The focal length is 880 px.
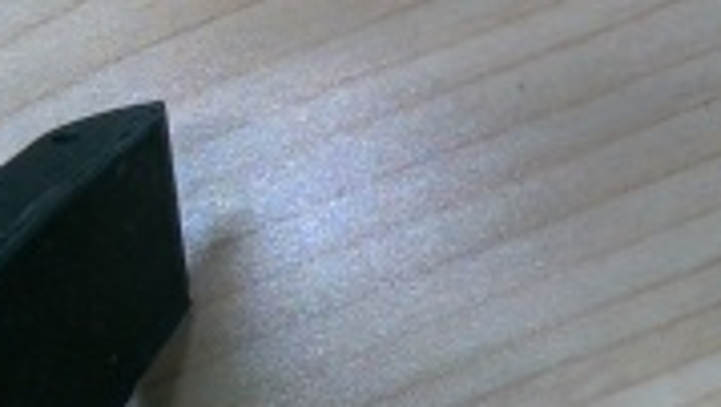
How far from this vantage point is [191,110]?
0.376 feet

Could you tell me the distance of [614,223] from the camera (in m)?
0.11

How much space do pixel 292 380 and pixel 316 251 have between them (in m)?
0.01

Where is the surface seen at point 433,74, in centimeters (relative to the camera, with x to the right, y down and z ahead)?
(1.0, -1.7, 11.4)

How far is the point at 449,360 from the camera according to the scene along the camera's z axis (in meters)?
0.10

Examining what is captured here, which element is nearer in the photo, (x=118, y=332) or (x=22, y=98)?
(x=118, y=332)

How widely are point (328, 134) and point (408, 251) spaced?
0.02 m

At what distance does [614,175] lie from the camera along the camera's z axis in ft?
0.36

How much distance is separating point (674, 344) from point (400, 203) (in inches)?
1.47

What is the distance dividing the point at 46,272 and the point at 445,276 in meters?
0.05

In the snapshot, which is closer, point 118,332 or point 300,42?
point 118,332

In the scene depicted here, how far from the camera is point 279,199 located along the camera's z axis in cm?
11.1

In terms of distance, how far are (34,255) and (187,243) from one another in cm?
3.9

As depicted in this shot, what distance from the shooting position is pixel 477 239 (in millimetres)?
108

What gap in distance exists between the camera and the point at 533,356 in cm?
10.4

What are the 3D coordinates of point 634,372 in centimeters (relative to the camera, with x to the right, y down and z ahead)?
(3.3, 2.0, 10.3)

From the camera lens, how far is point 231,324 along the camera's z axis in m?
0.11

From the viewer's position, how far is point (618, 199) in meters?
0.11

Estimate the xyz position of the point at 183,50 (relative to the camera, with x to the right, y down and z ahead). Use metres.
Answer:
(-0.023, -0.020, 0.117)
